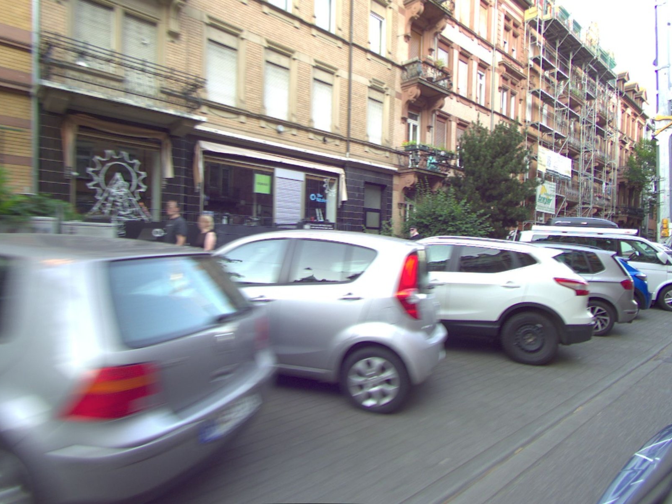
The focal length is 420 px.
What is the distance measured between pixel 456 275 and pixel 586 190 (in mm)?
31781

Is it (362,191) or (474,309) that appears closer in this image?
(474,309)

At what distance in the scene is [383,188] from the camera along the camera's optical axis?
18.1 metres

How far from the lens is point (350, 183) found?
1634 centimetres

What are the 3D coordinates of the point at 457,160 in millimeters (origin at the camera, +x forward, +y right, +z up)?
(21799, 6231, 4522)

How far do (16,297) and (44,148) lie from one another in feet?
30.6

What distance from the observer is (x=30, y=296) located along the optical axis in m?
1.94

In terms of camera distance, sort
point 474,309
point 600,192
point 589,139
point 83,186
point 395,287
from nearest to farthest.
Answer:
point 395,287 → point 474,309 → point 83,186 → point 589,139 → point 600,192

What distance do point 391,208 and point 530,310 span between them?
12.8 meters

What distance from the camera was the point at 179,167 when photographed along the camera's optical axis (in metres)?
11.6

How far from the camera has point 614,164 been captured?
40560 mm

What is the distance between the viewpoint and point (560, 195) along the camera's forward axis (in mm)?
30420

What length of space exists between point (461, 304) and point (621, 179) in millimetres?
45245

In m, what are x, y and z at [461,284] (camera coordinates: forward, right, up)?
(5.85, 1.72, -0.43)

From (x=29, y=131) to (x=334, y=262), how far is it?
9186 mm

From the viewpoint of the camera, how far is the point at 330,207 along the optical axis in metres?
16.4

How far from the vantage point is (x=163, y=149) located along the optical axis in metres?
11.2

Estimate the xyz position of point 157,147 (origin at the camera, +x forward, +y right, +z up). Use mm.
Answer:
(11147, -4888, 2747)

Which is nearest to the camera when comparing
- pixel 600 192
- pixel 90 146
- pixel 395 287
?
pixel 395 287

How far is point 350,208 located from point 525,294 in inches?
442

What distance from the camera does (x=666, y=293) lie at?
37.5 feet

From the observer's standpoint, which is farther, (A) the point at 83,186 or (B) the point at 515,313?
(A) the point at 83,186

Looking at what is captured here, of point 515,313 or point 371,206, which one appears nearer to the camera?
point 515,313
